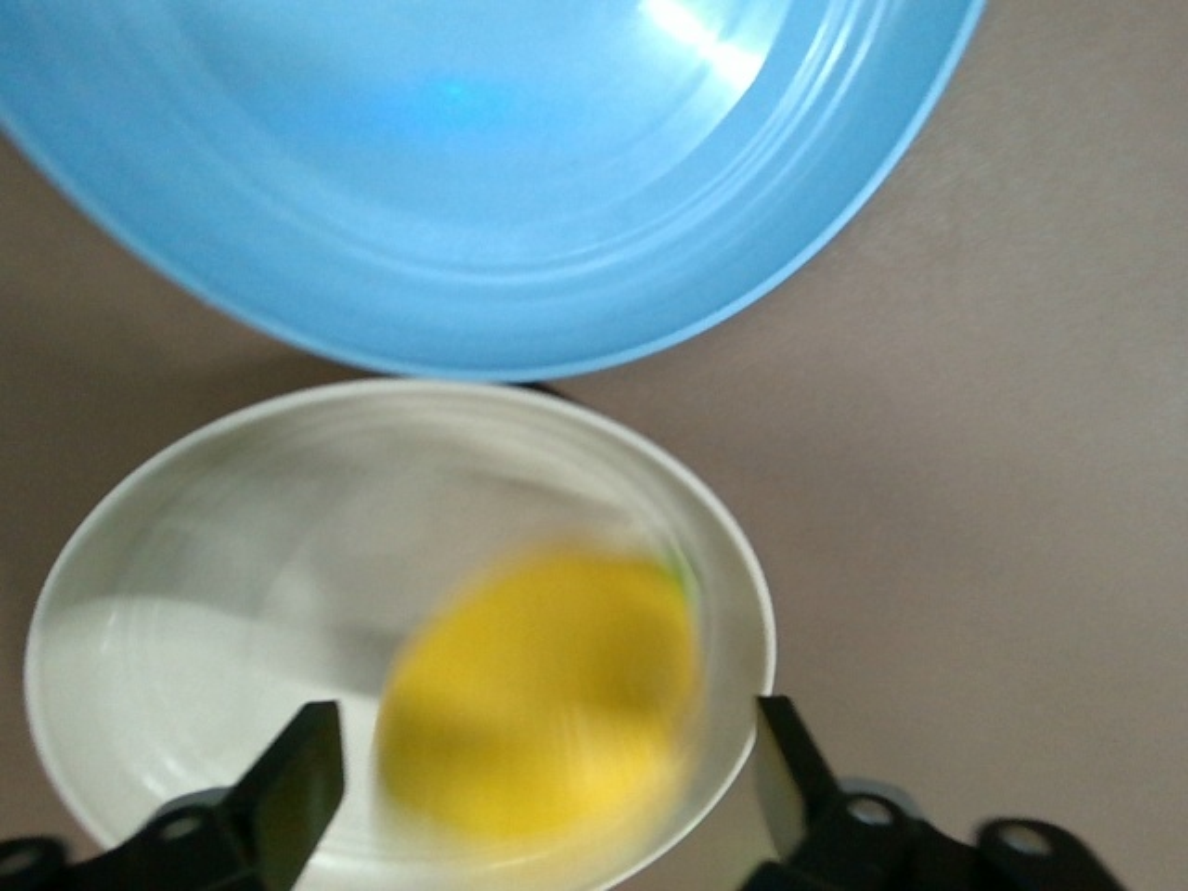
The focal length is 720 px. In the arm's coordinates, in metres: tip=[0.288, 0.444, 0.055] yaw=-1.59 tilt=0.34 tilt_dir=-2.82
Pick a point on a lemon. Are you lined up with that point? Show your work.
Lemon: at (542, 691)
Spot straight below the gripper: (542, 616)
Gap right in the image ≈ -0.001 m
Gap up in the image ≈ -0.018 m
Image right, in the arm's axes = (cos(yaw), sin(yaw)) = (cos(-1.59), sin(-1.59)) = (-0.019, -1.000)
Image up, in the arm's axes = (-sin(yaw), cos(yaw)) = (1.000, -0.019)
Move = gap right × image right + gap up × image up = -0.001 × (-0.019, -1.000) + (-0.018) × (1.000, -0.019) = (-0.018, 0.001) m
Goal = tip + move = (0.288, 0.444) + (-0.018, 0.001) = (0.270, 0.445) m
Distance to move = √((-0.018)² + 0.001²) = 0.018 m
Lined up (within 0.02 m)? 0.018 < 0.02, so yes
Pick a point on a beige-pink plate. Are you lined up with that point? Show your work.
Beige-pink plate: at (167, 613)
Spot straight below the gripper: (542, 616)
Gap right in the image ≈ -0.099 m
Gap up in the image ≈ 0.003 m
Image right, in the arm's axes = (cos(yaw), sin(yaw)) = (cos(-1.59), sin(-1.59)) = (-0.019, -1.000)
Image up, in the arm's axes = (-sin(yaw), cos(yaw)) = (1.000, -0.019)
Move = gap right × image right + gap up × image up = -0.099 × (-0.019, -1.000) + 0.003 × (1.000, -0.019) = (0.005, 0.099) m
Goal = tip + move = (0.288, 0.444) + (0.005, 0.099) = (0.293, 0.543) m
Distance to move = √(0.005² + 0.099²) = 0.099 m
Lined up (within 0.02 m)? 0.099 ≥ 0.02, so no
